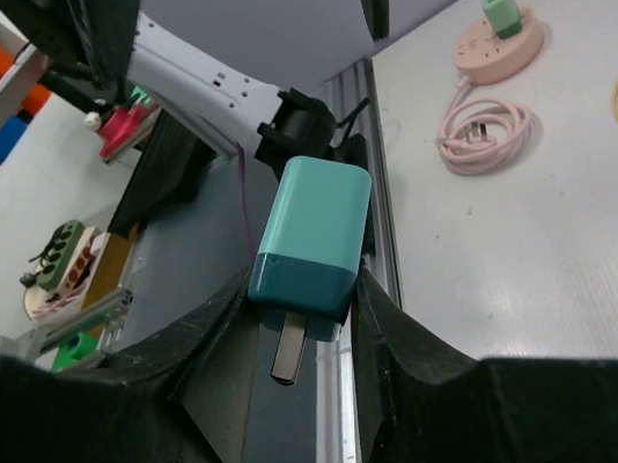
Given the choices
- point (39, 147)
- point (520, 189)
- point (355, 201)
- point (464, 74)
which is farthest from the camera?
point (39, 147)

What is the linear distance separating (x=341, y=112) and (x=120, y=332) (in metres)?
0.525

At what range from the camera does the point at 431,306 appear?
1.365ft

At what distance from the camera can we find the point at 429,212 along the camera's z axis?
47.7 cm

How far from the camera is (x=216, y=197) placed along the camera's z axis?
32.58 inches

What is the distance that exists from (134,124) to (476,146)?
1.191 meters

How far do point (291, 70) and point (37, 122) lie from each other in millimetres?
2274

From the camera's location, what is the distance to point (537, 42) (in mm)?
489

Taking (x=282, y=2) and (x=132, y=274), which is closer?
(x=282, y=2)

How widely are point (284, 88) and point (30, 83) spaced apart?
1.680 ft

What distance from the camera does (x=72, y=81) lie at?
1333mm

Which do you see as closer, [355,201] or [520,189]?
[355,201]

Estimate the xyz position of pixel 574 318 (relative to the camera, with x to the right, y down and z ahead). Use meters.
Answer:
(0.196, 0.064, 0.329)

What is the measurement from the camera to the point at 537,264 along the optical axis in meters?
0.370

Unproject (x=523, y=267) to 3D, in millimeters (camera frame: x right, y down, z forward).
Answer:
(180, 30, 376)

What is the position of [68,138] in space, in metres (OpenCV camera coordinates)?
(-1.250, -0.486, 2.372)

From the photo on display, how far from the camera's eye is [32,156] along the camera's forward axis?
2.324 meters

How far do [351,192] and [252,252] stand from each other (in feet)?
1.754

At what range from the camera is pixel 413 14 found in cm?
69.3

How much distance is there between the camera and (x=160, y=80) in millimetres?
464

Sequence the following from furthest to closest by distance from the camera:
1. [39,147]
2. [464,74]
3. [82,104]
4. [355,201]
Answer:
1. [39,147]
2. [82,104]
3. [464,74]
4. [355,201]

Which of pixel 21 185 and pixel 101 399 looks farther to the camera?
pixel 21 185

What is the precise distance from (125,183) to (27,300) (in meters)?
0.445
